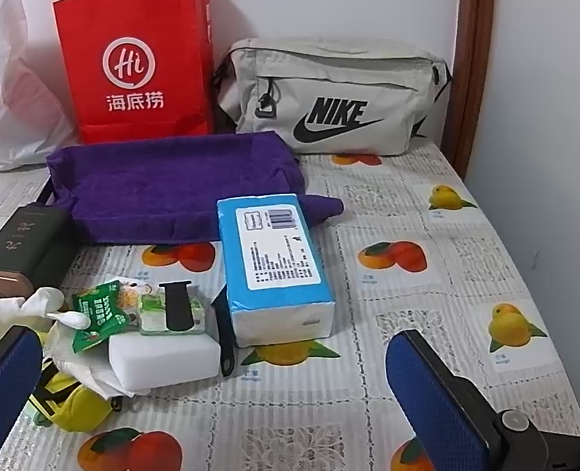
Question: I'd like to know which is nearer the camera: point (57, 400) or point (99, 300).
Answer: point (57, 400)

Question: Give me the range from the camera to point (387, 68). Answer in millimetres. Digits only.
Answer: 607

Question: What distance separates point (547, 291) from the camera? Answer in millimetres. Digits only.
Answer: 560

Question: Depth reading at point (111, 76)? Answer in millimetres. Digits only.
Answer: 555

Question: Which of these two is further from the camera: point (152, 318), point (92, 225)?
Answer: point (92, 225)

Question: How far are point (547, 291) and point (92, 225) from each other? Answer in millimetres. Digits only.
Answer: 674

